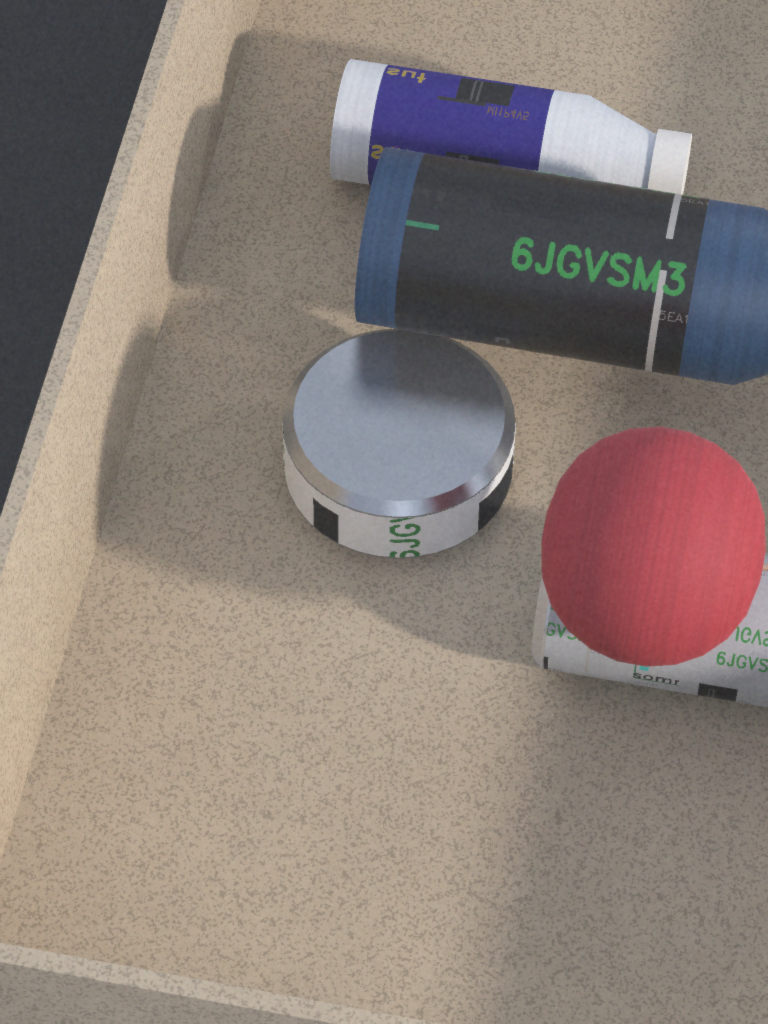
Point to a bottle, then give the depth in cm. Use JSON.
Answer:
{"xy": [495, 128], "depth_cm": 124.5}

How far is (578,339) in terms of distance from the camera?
117.0cm

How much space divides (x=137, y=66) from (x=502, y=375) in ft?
0.71

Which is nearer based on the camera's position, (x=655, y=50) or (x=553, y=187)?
(x=553, y=187)

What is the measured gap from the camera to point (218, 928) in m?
1.10

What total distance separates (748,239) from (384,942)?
0.28 metres

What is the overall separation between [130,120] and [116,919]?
0.28 meters

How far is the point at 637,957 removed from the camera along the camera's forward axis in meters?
1.09

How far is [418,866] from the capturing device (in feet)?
3.65

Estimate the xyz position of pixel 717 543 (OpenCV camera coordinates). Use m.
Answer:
(0.107, 0.010, 1.045)

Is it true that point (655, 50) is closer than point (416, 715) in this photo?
No

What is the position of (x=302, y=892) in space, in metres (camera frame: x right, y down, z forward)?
(-0.028, 0.130, 1.108)

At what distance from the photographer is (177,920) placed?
1102mm

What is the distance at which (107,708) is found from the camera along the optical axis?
45.24 inches

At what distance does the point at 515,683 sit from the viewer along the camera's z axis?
3.792 feet

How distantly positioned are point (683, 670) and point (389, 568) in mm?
124

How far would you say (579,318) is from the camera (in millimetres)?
1163
